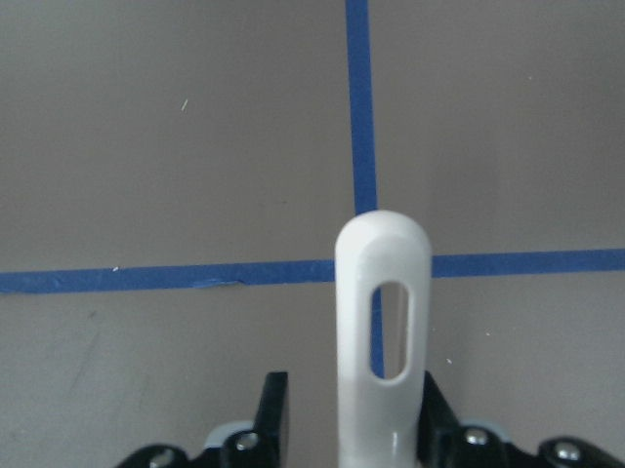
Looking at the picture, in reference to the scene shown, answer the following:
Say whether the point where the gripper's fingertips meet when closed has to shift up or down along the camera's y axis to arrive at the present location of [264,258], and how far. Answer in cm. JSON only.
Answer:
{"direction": "up", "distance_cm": 4.8}

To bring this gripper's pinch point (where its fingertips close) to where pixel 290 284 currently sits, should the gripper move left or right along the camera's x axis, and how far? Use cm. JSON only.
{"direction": "left", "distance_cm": 2.2}

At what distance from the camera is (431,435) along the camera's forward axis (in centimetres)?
13.6

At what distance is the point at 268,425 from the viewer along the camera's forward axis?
4.80 inches

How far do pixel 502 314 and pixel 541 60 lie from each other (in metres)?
0.113

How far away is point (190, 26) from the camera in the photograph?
19.4 centimetres

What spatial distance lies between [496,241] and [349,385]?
3.82 inches

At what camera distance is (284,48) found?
0.195 meters

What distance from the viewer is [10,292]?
194mm

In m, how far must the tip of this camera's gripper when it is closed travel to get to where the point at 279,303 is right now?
0.054

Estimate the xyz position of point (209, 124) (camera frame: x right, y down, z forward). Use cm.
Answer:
(-4.5, -4.8, 19.5)

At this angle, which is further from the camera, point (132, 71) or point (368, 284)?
point (132, 71)

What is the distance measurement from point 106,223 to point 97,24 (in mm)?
85

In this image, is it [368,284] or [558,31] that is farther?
[558,31]

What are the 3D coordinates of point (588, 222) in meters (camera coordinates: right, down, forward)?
(0.121, -0.006, 0.200)

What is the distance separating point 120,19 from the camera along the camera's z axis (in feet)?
0.635

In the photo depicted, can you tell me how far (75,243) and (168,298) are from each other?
46mm

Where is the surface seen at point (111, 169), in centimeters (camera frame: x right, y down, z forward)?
(-8.7, -2.9, 19.5)

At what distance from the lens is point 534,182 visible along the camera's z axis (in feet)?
0.653

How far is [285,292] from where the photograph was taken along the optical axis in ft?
0.647

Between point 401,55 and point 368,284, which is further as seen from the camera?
point 401,55

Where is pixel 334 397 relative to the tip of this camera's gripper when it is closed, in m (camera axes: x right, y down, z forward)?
(-0.003, 0.013, 0.038)

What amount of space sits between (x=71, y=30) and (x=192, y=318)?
134 millimetres

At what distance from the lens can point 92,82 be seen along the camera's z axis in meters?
0.194

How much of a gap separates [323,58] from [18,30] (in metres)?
0.131
